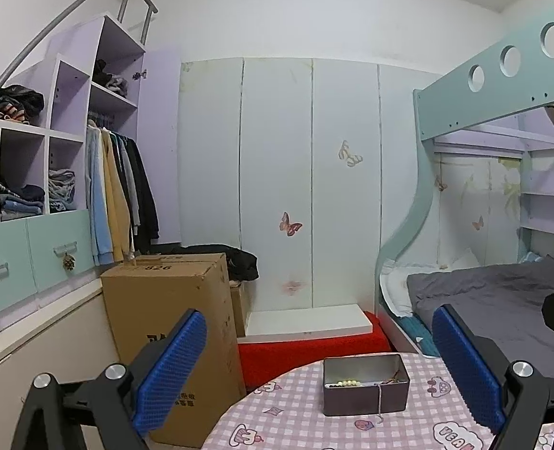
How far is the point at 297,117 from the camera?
1.550 metres

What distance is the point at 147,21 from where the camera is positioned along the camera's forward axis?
1.386 m

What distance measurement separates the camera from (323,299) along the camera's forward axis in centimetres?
166.4

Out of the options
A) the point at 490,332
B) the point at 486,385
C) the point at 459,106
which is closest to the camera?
the point at 486,385

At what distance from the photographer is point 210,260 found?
3.638ft

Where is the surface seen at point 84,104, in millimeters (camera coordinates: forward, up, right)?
(986, 495, -832)

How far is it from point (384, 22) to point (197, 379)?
7.065 ft

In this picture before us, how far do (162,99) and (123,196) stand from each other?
25.06 inches

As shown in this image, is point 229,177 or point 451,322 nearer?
point 451,322

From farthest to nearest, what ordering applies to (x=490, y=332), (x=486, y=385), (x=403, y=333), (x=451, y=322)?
1. (x=403, y=333)
2. (x=490, y=332)
3. (x=451, y=322)
4. (x=486, y=385)

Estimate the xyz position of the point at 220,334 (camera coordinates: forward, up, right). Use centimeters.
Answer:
(97.3, -37.8, -20.6)

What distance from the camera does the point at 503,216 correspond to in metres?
1.564

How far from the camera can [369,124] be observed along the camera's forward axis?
1544 mm

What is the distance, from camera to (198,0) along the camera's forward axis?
1.472 meters

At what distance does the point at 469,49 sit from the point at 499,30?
0.483 meters

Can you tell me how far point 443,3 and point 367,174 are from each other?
149.2 cm

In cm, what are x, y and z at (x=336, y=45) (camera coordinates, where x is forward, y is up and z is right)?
(150.9, 106.5, 32.0)

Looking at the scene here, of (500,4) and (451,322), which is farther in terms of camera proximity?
(500,4)

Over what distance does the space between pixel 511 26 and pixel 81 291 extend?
3.107m

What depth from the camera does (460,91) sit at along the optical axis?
1.028m

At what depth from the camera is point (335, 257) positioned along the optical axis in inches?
64.40

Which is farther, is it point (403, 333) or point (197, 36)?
point (197, 36)

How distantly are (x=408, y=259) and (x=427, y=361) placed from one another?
1182 mm
